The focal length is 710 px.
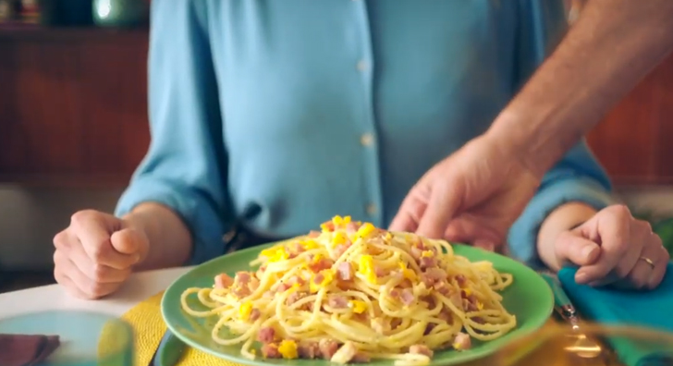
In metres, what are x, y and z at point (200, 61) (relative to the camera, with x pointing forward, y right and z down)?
(1.01, -0.19, -0.17)

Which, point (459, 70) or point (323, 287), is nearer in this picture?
point (323, 287)

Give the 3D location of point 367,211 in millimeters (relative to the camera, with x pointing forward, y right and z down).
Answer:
(986, 43, 39)

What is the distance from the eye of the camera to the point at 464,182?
2.62 ft

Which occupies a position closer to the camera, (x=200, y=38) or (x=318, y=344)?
(x=318, y=344)

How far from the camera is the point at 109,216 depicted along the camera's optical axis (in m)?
0.72

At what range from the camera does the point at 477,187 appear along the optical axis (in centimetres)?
81

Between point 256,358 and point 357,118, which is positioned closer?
point 256,358

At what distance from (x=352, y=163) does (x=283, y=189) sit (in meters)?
0.10

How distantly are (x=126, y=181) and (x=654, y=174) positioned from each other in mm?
1577

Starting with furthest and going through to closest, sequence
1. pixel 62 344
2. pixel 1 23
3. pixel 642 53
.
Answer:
1. pixel 1 23
2. pixel 642 53
3. pixel 62 344

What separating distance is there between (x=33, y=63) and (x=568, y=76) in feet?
5.67

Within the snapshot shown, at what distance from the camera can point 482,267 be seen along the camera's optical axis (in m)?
0.67

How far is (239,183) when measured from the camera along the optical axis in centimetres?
100

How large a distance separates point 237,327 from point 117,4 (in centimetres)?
169

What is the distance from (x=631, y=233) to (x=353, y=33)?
477 millimetres

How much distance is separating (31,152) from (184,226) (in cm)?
149

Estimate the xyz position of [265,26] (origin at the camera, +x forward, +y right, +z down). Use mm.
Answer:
(982, -96, -214)

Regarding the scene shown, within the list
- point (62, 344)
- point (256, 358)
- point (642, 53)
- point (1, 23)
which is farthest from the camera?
point (1, 23)

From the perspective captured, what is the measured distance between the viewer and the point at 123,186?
2.20 meters

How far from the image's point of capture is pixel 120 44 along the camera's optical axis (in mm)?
2088

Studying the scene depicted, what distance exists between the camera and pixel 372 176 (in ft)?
3.17

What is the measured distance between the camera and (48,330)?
395mm
